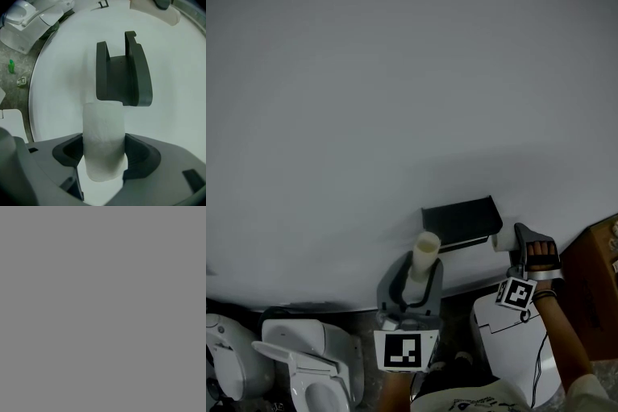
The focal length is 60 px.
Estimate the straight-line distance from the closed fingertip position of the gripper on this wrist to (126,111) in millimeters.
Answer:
92

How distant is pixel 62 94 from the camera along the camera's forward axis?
0.25 m

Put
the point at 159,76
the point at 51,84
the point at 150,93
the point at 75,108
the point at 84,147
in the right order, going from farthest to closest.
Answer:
the point at 51,84 → the point at 75,108 → the point at 159,76 → the point at 84,147 → the point at 150,93

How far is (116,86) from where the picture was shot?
0.548ft

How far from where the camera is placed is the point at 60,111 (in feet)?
0.82

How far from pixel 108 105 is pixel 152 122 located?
14.7cm

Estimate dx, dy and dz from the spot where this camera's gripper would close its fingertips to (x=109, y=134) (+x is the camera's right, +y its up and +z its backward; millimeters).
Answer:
(9, 5, 21)

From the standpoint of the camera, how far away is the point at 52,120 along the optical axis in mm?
273

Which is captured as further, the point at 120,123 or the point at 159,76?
the point at 159,76

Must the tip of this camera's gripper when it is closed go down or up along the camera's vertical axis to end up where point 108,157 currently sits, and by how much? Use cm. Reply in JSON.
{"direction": "down", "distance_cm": 3.5}

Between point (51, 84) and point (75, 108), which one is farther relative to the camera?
point (51, 84)

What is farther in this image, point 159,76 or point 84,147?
point 159,76

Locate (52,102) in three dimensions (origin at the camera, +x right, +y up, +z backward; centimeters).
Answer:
(-26.7, 0.5, -27.3)

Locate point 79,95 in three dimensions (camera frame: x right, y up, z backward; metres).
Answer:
(-0.087, 0.029, -0.216)

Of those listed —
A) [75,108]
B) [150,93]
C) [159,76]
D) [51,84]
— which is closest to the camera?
[150,93]

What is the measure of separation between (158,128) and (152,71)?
0.572 ft

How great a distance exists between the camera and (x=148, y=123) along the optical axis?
0.463 ft

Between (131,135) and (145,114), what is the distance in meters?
0.10

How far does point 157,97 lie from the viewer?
134 mm

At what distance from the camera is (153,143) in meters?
0.05

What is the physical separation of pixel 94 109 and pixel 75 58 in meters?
0.29

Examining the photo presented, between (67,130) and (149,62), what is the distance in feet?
1.31

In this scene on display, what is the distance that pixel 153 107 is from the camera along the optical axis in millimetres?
137

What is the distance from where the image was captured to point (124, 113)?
6.51 inches

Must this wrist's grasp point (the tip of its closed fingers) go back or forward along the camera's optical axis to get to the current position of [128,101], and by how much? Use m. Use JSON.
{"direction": "forward", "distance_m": 0.052}

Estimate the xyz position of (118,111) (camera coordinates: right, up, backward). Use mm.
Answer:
(24, -13, -94)

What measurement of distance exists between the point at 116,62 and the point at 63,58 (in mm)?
312
